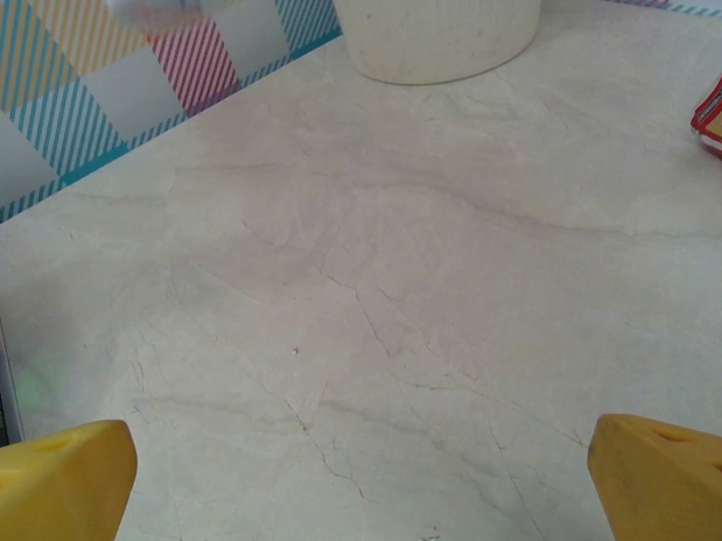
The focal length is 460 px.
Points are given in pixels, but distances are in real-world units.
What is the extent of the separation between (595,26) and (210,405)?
54.1 cm

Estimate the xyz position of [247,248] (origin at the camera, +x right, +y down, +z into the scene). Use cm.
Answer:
(-9.4, -1.8, 37.9)

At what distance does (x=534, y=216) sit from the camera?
33.8cm

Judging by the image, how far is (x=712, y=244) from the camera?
0.29 metres

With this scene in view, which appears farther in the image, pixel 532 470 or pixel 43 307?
pixel 43 307

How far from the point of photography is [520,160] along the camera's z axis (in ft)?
1.25

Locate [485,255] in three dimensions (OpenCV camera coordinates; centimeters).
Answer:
(8.8, -1.0, 32.3)

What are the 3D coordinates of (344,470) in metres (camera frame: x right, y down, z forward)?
(-0.009, 0.108, 0.247)

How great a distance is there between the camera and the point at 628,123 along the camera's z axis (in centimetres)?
38.4

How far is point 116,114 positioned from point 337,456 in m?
0.51

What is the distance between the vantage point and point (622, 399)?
24.2 centimetres

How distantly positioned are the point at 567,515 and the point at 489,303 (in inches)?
4.95

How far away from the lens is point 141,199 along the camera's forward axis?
1.507ft

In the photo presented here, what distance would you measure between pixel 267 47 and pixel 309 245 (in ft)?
1.32

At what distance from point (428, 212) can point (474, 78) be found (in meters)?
0.20

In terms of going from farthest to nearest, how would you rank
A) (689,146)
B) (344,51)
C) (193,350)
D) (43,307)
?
1. (344,51)
2. (43,307)
3. (689,146)
4. (193,350)

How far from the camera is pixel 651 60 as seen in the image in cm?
43.7

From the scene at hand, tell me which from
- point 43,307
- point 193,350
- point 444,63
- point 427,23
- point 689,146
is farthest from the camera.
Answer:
point 444,63

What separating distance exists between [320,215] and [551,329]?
7.98 inches

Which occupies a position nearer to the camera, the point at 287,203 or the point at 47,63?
the point at 287,203

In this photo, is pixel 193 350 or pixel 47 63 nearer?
pixel 193 350

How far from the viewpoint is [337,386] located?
28.0 cm

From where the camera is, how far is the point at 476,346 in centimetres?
27.9
